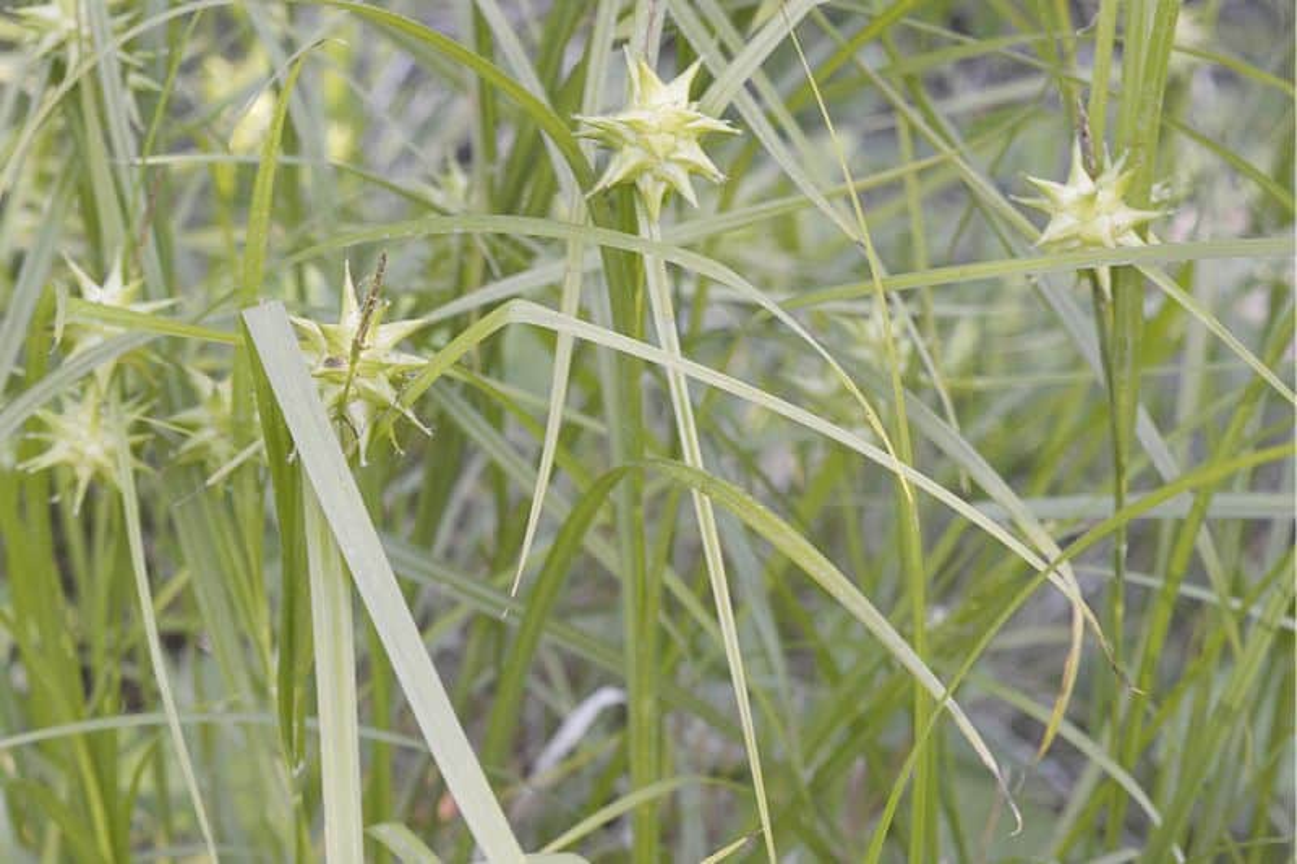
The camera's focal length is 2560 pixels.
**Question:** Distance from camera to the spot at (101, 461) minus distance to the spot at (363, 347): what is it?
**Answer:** 11.7 cm

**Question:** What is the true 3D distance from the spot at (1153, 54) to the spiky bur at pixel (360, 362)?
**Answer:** 19.3 cm

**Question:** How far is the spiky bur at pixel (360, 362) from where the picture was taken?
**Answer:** 50.5 cm

